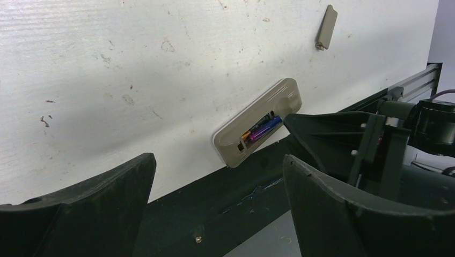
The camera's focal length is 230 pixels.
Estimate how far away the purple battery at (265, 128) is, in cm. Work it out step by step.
Physical size ≈ 4.5 cm
Edges: (250, 139), (280, 118)
Apparent size = √((280 − 250)² + (139 − 118)²) = 37 px
Depth = focal length × physical size / apparent size = 230 × 4.5 / 37 = 28.0 cm
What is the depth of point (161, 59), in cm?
21.0
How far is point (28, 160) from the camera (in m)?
0.17
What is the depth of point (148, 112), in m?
0.22
